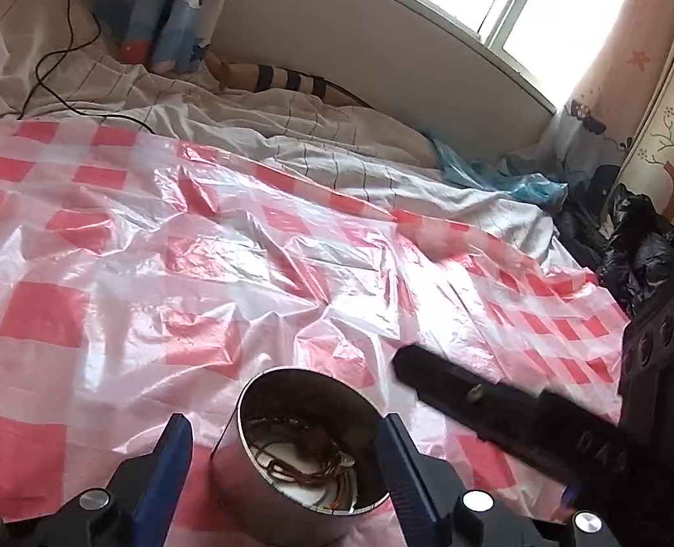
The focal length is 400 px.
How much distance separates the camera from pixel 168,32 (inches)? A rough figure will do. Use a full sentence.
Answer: Pixel 168,32 lies at roughly 24in from the camera.
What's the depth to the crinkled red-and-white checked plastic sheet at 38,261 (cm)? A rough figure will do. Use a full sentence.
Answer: Measured from the camera, the crinkled red-and-white checked plastic sheet at 38,261 is 23cm away.
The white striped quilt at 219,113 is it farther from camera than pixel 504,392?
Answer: Yes.
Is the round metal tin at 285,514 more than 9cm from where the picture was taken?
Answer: Yes.
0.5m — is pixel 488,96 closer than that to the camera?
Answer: No.
